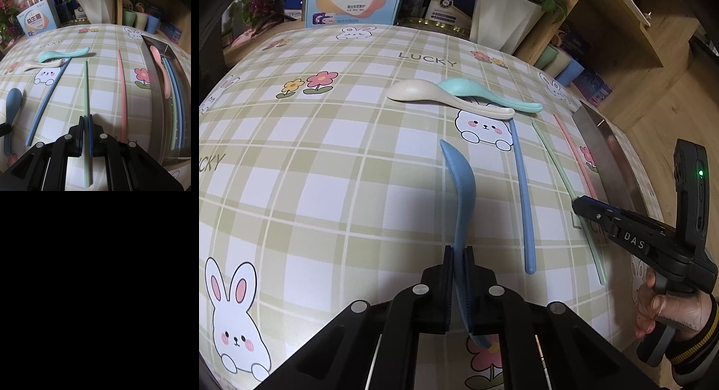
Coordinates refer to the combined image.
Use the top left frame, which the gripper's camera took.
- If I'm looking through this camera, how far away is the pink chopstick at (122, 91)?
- 15 cm, roughly.
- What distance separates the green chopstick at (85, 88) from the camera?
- I'd say 15 cm.
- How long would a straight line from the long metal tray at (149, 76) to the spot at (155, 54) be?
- Estimated: 8 cm.
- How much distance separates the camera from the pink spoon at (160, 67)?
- Looks like 15 cm.
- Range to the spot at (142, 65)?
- Close to 18 cm.
